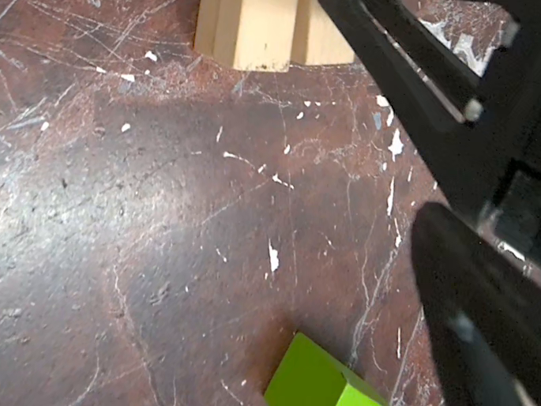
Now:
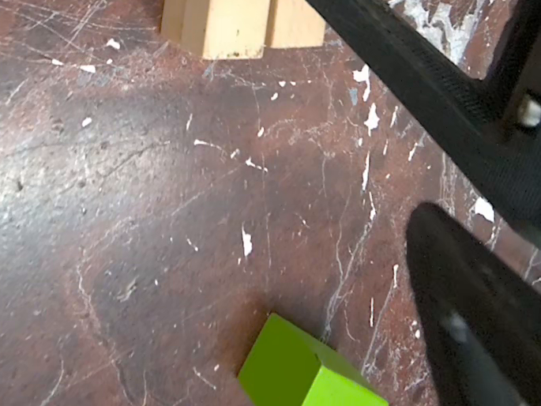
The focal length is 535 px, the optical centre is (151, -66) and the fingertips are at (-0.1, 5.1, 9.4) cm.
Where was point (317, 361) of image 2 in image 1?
[342, 380]
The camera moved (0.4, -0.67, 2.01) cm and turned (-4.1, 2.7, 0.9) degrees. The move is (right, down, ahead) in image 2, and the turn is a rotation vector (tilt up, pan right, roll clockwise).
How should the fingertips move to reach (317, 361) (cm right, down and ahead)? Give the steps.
In image 1: (342, 380)
Lens distortion: small
With the camera's turn undone = (342, 380) rotated by (4.1, -2.7, -0.9) degrees = (311, 310)
Parallax in y = 310 − 361 = -51 px
Pixels from centre = 310 − (-66) = 376 px
Depth = (focal length × move down − pixels from centre × move ahead) / parallax = (535 × (-0.67) − 376 × 2.01) / (-51) = (-358.45 − 755.76) / (-51) = -1114.21 / (-51) = 21.8 cm
Right of the camera ≈ 6.8 cm
Down from the camera ≈ 16.4 cm
From the fingertips = (right, down, depth) − fingertips = (6.8, 16.4, 21.8) − (-0.1, 5.1, 9.4) = (6.9, 11.3, 12.4) cm
Between the fingers? no
